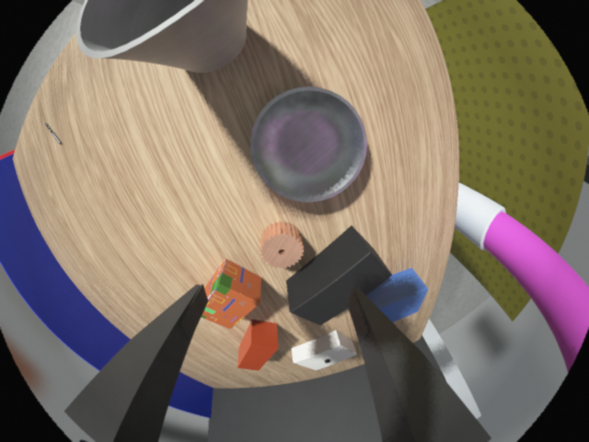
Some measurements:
Query: Gripper needs to face point (185, 90). What's the shift across and up/down?
Result: 7.7 cm to the left, 14.8 cm up
Query: Which one is the hand closer to, the box near (231, 294) or point (440, 137)?
Result: The box near (231, 294)
Query: The box near (335, 277) or the box near (324, 351) — which is the hand nearer to?
Result: The box near (335, 277)
